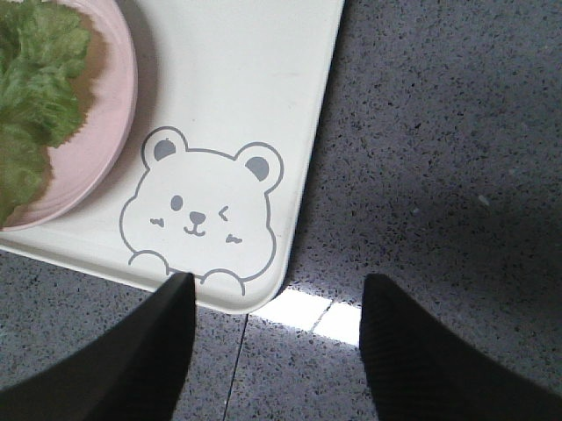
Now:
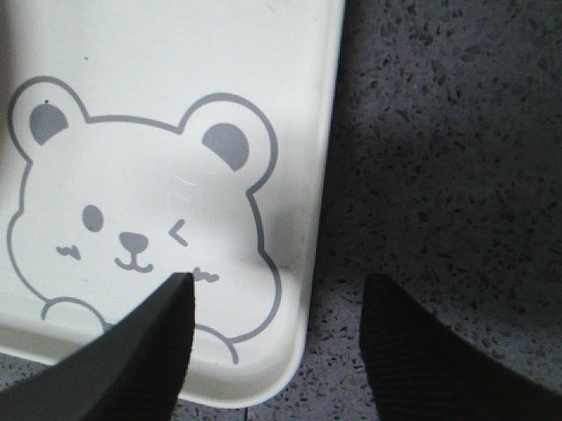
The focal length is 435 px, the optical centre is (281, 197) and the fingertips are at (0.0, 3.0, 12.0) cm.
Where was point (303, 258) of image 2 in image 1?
[289, 231]
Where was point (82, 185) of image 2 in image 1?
[175, 184]
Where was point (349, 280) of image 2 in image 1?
[313, 247]
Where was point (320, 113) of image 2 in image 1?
[305, 155]
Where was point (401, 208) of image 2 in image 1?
[343, 207]
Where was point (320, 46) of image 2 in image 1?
[308, 124]
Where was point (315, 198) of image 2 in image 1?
[299, 199]
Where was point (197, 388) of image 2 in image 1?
[218, 304]
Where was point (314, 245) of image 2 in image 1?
[296, 225]
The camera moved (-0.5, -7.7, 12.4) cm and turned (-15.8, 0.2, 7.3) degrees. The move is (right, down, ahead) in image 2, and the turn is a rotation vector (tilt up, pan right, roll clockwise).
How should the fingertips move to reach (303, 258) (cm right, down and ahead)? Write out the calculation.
Match in image 1: (289, 231)
Lens distortion: small
Corrected for the turn = (289, 231) rotated by (15.8, -0.2, -7.3) degrees = (284, 109)
Disparity in y = 109 - 258 = -149 px
Pixels from centre = 109 - 197 = -88 px
Depth = (focal length * move down - pixels from centre * move ahead) / disparity = (435 * (-7.7) - (-88) * 12.4) / (-149) = (-3349.5 - (-1091.2)) / (-149) = -2258.3 / (-149) = 15.2 cm
Right of the camera = (x - centre x) * depth / focal length = (303 - 281) * 15.2 / 435 = 0.8 cm
Down from the camera = (y - centre y) * depth / focal length = (258 - 197) * 15.2 / 435 = 2.1 cm
From the fingertips = (right, down, depth) - fingertips = (0.8, 2.1, 15.2) - (0.0, 3.0, 12.0) = (0.8, -0.9, 3.2) cm
If I closed now, would that point be between the fingertips? no
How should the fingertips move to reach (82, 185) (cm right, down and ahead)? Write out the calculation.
Match in image 1: (175, 184)
Lens distortion: small
Corrected for the turn = (175, 184) rotated by (15.8, -0.2, -7.3) degrees = (160, 75)
Disparity in y = 75 - 185 = -110 px
Pixels from centre = 75 - 197 = -122 px
Depth = (focal length * move down - pixels from centre * move ahead) / disparity = (435 * (-7.7) - (-122) * 12.4) / (-110) = (-3349.5 - (-1512.8)) / (-110) = -1836.7 / (-110) = 16.7 cm
Right of the camera = (x - centre x) * depth / focal length = (82 - 281) * 16.7 / 435 = -7.6 cm
Down from the camera = (y - centre y) * depth / focal length = (185 - 197) * 16.7 / 435 = -0.5 cm
From the fingertips = (right, down, depth) - fingertips = (-7.6, -0.5, 16.7) - (0.0, 3.0, 12.0) = (-7.6, -3.5, 4.7) cm
If I closed now, would that point be between the fingertips? no
